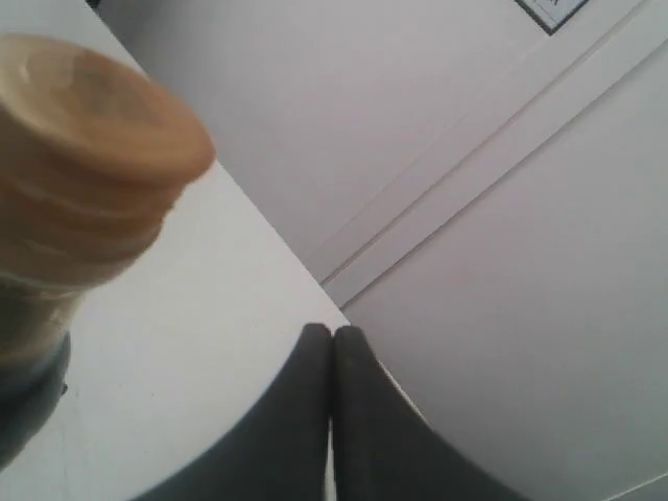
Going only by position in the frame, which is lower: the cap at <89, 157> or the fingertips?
the fingertips
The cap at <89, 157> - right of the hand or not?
no
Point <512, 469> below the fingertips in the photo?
yes
